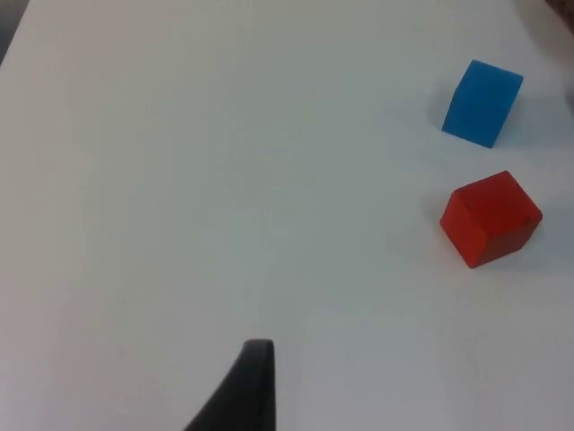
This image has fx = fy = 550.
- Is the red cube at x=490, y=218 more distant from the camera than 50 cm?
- No
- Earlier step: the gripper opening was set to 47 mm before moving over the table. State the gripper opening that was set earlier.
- 47 mm
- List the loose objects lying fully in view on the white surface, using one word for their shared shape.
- cubes
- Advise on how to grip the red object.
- Line the gripper up with two opposite side faces and close gently.
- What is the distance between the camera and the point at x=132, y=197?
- 48.7 cm
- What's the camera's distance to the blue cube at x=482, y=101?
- 48.3 cm
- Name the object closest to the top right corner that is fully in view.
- a blue cube
